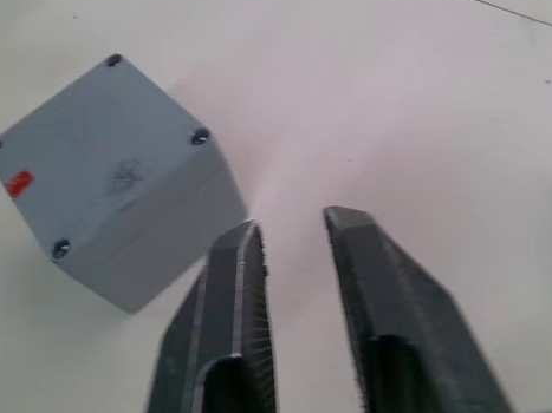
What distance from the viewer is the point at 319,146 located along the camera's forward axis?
218mm

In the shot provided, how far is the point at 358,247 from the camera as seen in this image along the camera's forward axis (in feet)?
0.253

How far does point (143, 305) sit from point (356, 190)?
4.00 inches

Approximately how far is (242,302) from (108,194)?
95 mm

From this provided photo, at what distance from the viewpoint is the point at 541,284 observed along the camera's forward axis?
17.5cm

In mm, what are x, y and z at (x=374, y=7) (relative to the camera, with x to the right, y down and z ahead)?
(56, -115, 267)

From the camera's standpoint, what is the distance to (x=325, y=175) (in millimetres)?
209

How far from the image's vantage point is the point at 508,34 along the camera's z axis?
246mm

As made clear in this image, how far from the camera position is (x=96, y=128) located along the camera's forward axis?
0.166 m

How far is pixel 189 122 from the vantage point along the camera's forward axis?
16.2 centimetres

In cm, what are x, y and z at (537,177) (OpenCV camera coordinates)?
(11.2, -1.2, 19.9)

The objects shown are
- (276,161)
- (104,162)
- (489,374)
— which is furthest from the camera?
(276,161)

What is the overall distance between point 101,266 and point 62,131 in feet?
0.173

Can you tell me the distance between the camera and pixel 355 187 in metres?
0.203

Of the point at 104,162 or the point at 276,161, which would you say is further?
the point at 276,161

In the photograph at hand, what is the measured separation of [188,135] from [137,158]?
0.063ft

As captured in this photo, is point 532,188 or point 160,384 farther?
point 532,188

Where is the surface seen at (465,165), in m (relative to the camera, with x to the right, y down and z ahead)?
(0.083, -0.018, 0.206)

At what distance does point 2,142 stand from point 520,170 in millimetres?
211

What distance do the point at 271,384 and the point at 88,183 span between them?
4.27 inches

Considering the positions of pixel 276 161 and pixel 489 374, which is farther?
pixel 276 161

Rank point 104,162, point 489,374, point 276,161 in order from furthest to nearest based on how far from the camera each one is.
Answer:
point 276,161
point 104,162
point 489,374

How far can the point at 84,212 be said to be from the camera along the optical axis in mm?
147
